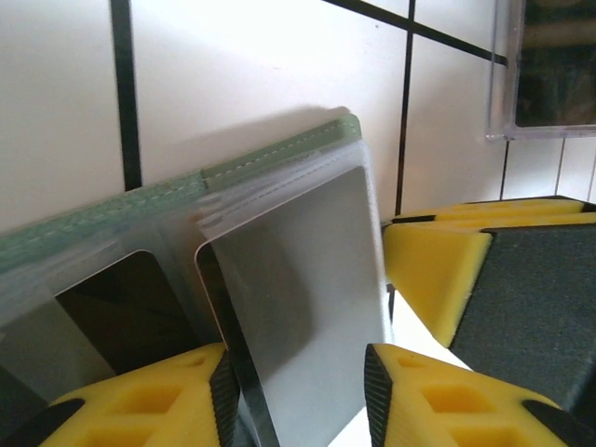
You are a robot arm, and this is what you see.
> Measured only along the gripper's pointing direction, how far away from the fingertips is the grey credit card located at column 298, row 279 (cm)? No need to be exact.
Looks like 1 cm.
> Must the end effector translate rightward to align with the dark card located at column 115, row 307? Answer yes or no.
no
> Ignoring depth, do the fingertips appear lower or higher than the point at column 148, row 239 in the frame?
In the frame, the fingertips appear lower than the point at column 148, row 239.
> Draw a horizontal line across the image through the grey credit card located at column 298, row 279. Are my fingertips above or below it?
In the image, the fingertips are below the grey credit card located at column 298, row 279.
